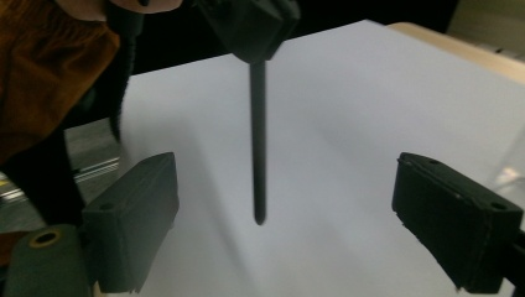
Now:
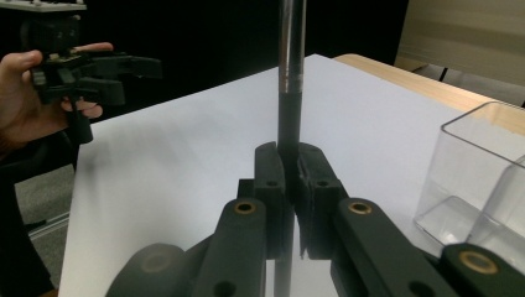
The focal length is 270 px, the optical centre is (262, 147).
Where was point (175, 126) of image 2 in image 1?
[219, 84]
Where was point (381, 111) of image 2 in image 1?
[442, 85]
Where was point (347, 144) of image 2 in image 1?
[403, 115]
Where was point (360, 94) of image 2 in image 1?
[418, 65]
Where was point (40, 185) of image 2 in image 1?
[74, 136]
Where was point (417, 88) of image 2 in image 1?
[482, 64]
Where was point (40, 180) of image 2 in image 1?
[74, 131]
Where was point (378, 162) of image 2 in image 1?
[438, 136]
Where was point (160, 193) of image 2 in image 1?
[207, 146]
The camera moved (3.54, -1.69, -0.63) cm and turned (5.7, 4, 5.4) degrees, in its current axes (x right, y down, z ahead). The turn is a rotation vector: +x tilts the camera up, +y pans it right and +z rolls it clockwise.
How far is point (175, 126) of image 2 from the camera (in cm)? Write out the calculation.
In image 1: (219, 84)
Lens distortion: small
With the camera's turn undone = (219, 84) rotated by (-5.7, -4, -5.4) degrees = (196, 116)
Disparity in x = 196 - 175 = 21 px
Pixels from centre = 196 - 262 = -66 px
Depth = (focal length * move right - pixels from centre * move ahead) / disparity = (270 * 3.54 - (-66) * (-0.63)) / 21 = (955.8 - 41.58) / 21 = 914.22 / 21 = 43.5 cm
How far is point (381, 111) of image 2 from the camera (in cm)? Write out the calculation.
In image 1: (442, 85)
Lens distortion: small
With the camera's turn undone = (442, 85) rotated by (-5.7, -4, -5.4) degrees = (408, 100)
Disparity in x = 408 - 381 = 27 px
Pixels from centre = 408 - 262 = 146 px
Depth = (focal length * move right - pixels from centre * move ahead) / disparity = (270 * 3.54 - 146 * (-0.63)) / 27 = (955.8 - (-91.98)) / 27 = 1047.78 / 27 = 38.8 cm
